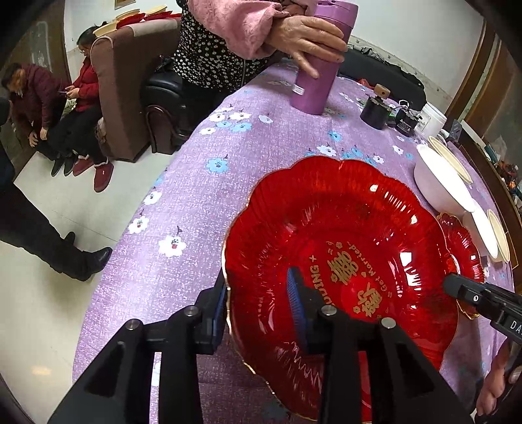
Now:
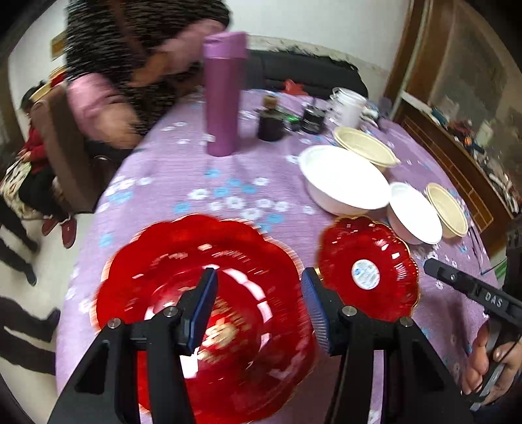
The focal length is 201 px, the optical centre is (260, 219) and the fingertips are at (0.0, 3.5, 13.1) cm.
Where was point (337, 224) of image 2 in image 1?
[443, 216]
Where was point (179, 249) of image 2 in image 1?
[336, 194]
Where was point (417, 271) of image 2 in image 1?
[484, 276]
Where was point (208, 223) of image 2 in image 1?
[372, 176]
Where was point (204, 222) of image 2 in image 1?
[368, 173]
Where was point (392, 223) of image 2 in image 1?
[470, 230]
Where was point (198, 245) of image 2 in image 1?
[356, 198]
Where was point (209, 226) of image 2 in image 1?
[372, 180]
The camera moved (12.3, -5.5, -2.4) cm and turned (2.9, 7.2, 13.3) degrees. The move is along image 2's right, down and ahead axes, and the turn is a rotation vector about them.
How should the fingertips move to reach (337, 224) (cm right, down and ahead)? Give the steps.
Same point in image 1: (443, 216)
Lens distortion: too large to triangulate
Depth ≈ 24.6 cm
Right of the camera ≈ 10.0 cm
Down from the camera ≈ 0.7 cm
From the fingertips = (right, down, depth) - fingertips = (10.0, 0.7, 24.6) - (0.0, 3.5, 13.1) = (10.0, -2.8, 11.5) cm
Is that point where the fingertips would close? no
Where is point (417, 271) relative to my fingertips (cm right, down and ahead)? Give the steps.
Same point in image 1: (484, 276)
Lens distortion: too large to triangulate
Depth ≈ 20.1 cm
Right of the camera ≈ 21.1 cm
Down from the camera ≈ 7.0 cm
From the fingertips = (right, down, depth) - fingertips = (21.1, 7.0, 20.1) - (0.0, 3.5, 13.1) = (21.1, 3.5, 7.0) cm
Is that point where the fingertips would close? no
